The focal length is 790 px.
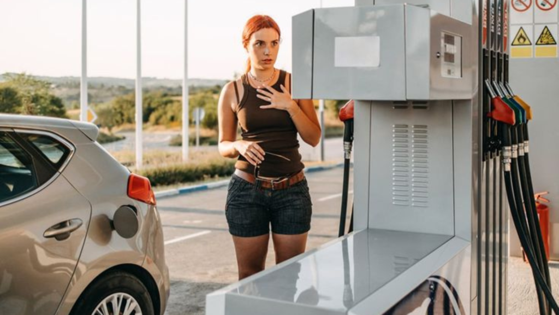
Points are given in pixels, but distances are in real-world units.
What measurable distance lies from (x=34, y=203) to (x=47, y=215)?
0.29ft

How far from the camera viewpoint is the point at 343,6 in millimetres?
2688

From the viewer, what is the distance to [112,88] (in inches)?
933

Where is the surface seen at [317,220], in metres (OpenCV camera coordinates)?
(0.58, 0.95, 11.98)

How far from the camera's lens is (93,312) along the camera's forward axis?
4.27 m

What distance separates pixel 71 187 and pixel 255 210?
3.56ft

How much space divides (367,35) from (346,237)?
0.84 metres

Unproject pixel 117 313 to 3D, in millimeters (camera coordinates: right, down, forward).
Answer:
(-907, 870, 4406)

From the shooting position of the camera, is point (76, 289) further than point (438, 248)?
Yes

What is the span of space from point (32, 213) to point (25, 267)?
10.8 inches

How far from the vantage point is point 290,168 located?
3.87m

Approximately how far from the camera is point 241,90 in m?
3.94

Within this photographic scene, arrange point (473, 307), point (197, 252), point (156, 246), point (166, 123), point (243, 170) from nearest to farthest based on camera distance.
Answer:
1. point (473, 307)
2. point (243, 170)
3. point (156, 246)
4. point (197, 252)
5. point (166, 123)

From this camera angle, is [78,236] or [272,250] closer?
[78,236]

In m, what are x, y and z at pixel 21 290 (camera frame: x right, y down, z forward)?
(-1.28, 0.66, 3.91)

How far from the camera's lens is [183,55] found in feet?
66.7

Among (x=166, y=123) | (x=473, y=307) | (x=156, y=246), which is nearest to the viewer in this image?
(x=473, y=307)

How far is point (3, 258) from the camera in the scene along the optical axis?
12.6 feet

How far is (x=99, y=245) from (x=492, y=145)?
6.96ft

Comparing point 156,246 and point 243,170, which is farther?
point 156,246

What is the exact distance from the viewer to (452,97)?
296cm

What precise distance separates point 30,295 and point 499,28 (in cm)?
268

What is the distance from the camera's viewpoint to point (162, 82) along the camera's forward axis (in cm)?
2708
